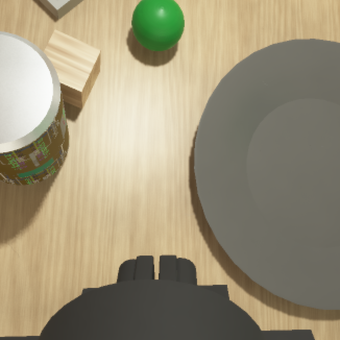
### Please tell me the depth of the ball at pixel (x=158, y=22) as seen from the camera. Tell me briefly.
345 mm, roughly.

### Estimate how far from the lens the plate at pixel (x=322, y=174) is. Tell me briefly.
I'd estimate 385 mm.

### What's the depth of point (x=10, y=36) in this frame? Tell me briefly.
The camera is 251 mm from point (x=10, y=36).

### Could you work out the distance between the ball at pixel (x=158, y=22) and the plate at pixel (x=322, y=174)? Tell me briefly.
About 196 mm apart.

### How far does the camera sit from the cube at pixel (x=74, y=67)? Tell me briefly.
Depth: 329 mm.

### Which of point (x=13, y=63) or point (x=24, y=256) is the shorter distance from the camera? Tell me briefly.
Point (x=13, y=63).

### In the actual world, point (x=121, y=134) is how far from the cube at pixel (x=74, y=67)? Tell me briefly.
68 mm or so.

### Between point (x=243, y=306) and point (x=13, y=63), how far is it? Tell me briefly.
I'd say 255 mm.

